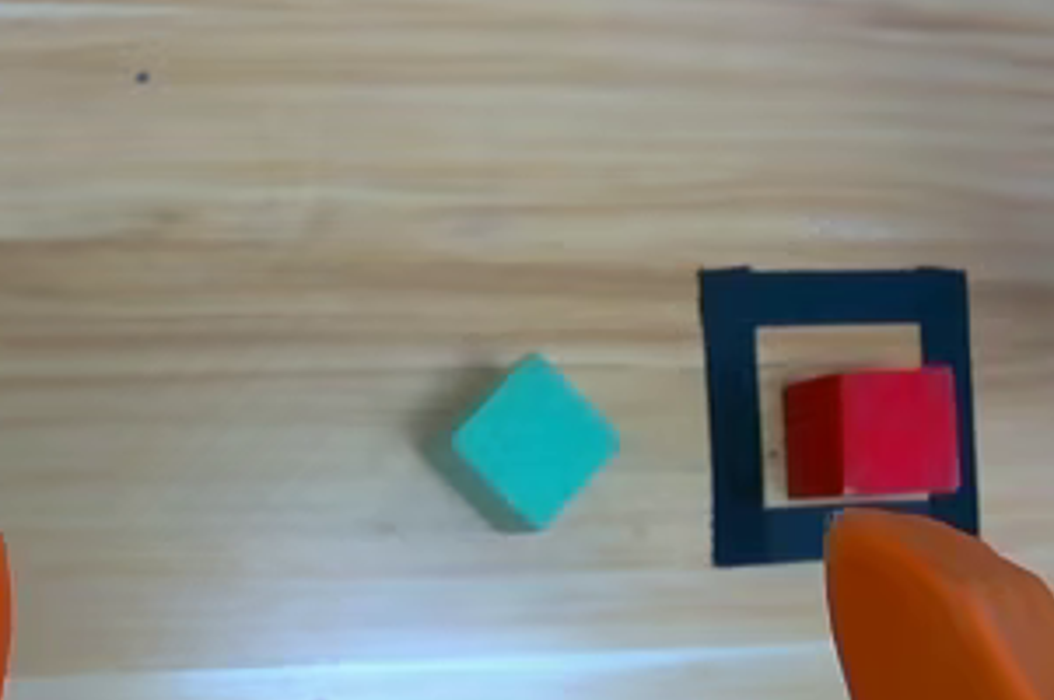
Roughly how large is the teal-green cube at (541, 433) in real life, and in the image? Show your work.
Actual span ≈ 4.3 cm
Endpoints: (487, 492), (581, 392)
Apparent span = √((581 - 487)² + (492 - 392)²) = 137 px
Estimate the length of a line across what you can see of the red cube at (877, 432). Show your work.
Actual span ≈ 5.4 cm
Endpoints: (785, 436), (957, 430)
Apparent span = √((957 - 785)² + (436 - 430)²) = 172 px
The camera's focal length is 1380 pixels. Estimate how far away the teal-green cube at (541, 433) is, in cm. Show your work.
Depth = focal length · actual span / apparent span = 1380 · 4.3 / 137 = 43.3 cm
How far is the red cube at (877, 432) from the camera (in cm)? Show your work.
Depth = focal length · actual span / apparent span = 1380 · 5.4 / 172 = 43.3 cm
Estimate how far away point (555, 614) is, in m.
0.46
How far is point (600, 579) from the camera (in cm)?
46.4
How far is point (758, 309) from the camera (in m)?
0.48
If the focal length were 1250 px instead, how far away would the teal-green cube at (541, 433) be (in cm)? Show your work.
Depth = focal length · actual span / apparent span = 1250 · 4.3 / 137 = 39.2 cm
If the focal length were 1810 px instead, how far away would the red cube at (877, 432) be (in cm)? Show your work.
Depth = focal length · actual span / apparent span = 1810 · 5.4 / 172 = 56.8 cm
